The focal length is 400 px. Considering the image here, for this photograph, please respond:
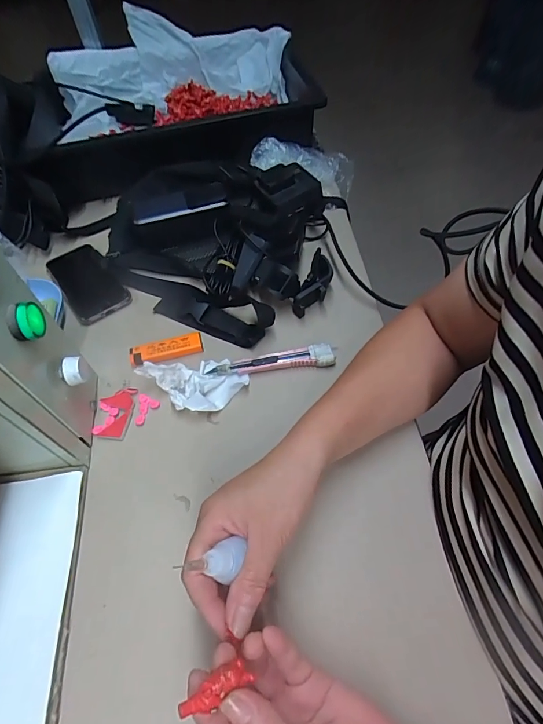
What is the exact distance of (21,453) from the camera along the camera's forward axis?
342 mm

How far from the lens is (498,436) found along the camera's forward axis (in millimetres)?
252

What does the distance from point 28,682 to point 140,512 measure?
0.424ft

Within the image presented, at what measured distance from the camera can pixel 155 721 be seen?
275 millimetres

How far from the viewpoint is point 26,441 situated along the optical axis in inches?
12.74

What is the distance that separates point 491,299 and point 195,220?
15.26 inches

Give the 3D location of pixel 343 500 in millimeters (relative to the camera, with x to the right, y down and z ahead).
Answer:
(64, 122, 351)

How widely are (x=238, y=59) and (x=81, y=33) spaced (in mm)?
325

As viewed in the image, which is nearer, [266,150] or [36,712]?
[36,712]

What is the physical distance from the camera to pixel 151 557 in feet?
1.092

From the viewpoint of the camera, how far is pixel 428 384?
1.145ft

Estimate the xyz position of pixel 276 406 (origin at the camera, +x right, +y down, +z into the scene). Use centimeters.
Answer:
(0.5, 4.6, 41.3)

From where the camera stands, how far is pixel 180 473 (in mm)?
372

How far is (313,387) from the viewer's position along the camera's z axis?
0.422 meters

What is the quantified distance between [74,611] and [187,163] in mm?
565

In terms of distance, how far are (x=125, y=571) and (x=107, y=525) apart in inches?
1.68

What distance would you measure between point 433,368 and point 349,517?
0.150m

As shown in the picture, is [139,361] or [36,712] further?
[139,361]

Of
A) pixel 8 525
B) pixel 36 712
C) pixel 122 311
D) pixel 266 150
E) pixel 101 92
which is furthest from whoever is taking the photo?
pixel 101 92

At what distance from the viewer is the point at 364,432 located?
33.4 cm

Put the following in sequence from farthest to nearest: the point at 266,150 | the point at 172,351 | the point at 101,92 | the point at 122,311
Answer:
1. the point at 101,92
2. the point at 266,150
3. the point at 122,311
4. the point at 172,351

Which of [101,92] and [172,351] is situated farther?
[101,92]

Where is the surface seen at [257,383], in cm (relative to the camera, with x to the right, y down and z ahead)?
(-1.5, 2.3, 42.4)
